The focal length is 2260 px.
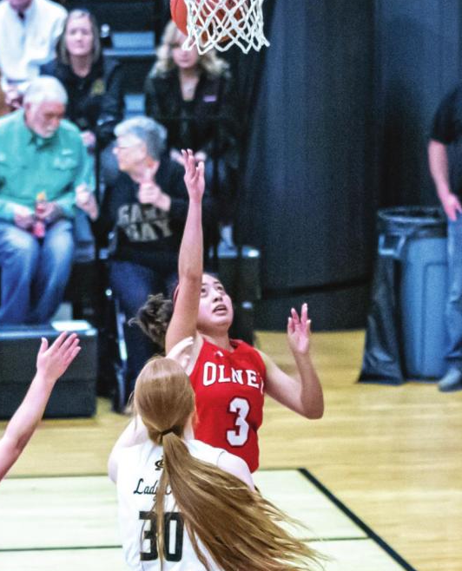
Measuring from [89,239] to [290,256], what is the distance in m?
2.30

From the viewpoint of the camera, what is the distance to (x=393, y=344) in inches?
571

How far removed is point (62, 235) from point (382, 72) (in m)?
4.90

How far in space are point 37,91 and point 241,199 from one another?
1550 millimetres

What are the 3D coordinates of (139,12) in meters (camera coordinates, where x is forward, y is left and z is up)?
(17.50, 0.71, 2.11)

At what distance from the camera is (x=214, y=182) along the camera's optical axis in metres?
13.9

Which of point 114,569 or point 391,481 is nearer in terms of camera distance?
point 114,569

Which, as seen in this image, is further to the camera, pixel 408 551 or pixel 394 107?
pixel 394 107

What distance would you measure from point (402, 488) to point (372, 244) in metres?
6.36

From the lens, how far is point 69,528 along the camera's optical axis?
10219 millimetres

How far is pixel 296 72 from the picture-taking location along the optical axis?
16.4m

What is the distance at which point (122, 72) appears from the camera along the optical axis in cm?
1505

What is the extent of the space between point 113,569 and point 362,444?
3.21m

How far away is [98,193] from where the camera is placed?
13.7 meters

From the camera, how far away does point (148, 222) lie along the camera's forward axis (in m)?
13.0

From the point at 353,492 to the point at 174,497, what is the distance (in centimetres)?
540

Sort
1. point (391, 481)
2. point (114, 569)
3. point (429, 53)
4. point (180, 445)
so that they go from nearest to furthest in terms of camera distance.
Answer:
1. point (180, 445)
2. point (114, 569)
3. point (391, 481)
4. point (429, 53)

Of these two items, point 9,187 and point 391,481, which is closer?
point 391,481

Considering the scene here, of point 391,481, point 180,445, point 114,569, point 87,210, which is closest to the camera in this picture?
point 180,445

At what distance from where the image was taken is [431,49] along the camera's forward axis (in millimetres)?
16843

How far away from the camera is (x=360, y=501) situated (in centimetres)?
1075

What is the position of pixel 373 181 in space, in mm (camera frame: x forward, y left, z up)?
(17072, -1078, 783)

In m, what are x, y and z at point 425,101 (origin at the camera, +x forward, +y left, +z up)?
(17.06, -1.46, 1.39)
